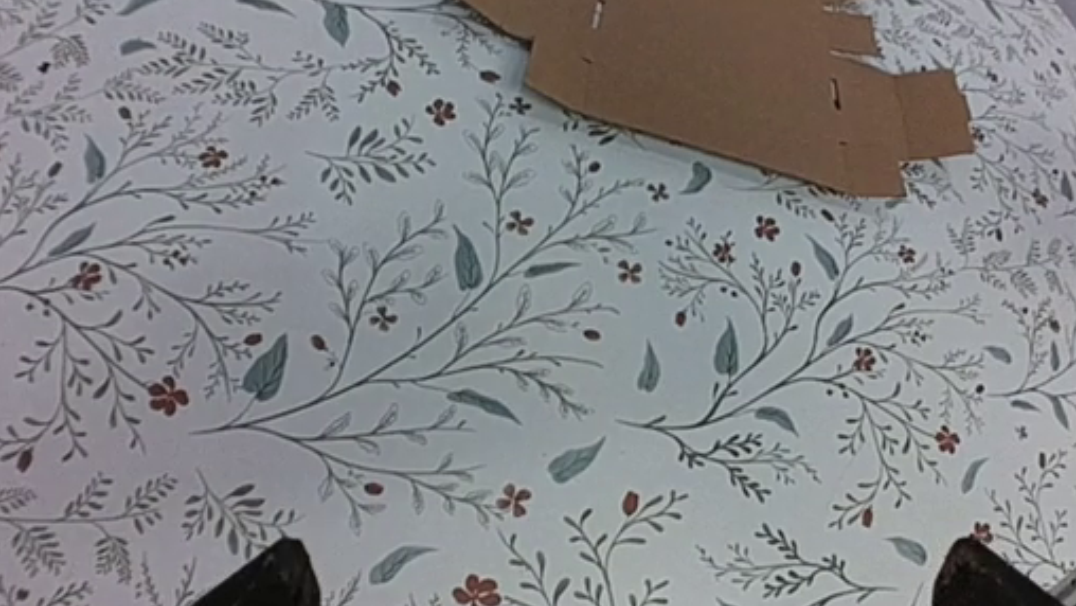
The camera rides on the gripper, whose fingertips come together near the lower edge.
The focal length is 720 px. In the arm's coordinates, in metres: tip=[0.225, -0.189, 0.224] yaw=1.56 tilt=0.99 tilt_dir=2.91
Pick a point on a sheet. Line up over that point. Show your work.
Sheet: at (628, 424)
Spot straight below the gripper: (457, 591)
Gap right in the picture ≈ 0.076 m
Gap up in the picture ≈ 0.084 m
Picture right, in the arm's axes = (cos(yaw), sin(yaw)) = (cos(1.56), sin(1.56)) = (0.011, 1.000)
Picture up, in the arm's axes = (-sin(yaw), cos(yaw)) = (-1.000, 0.011)
Move = gap right × picture right + gap up × picture up = 0.076 × (0.011, 1.000) + 0.084 × (-1.000, 0.011) = (-0.083, 0.077) m
New position = tip + move = (0.225, -0.189) + (-0.083, 0.077) = (0.142, -0.112) m
Distance to move = √((-0.083)² + 0.077²) = 0.113 m
Lined up to begin with (within 0.02 m)? 0.113 ≥ 0.02, so no
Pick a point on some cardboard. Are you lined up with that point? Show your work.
Cardboard: at (680, 22)
Spot straight below the gripper: (457, 591)
Gap right in the picture ≈ 0.111 m
Gap up in the picture ≈ 0.356 m
Picture right, in the arm's axes = (cos(yaw), sin(yaw)) = (cos(1.56), sin(1.56)) = (0.011, 1.000)
Picture up, in the arm's axes = (-sin(yaw), cos(yaw)) = (-1.000, 0.011)
Move = gap right × picture right + gap up × picture up = 0.111 × (0.011, 1.000) + 0.356 × (-1.000, 0.011) = (-0.355, 0.115) m
New position = tip + move = (0.225, -0.189) + (-0.355, 0.115) = (-0.130, -0.074) m
Distance to move = √((-0.355)² + 0.115²) = 0.373 m
Lined up (within 0.02 m)? 0.373 ≥ 0.02, so no
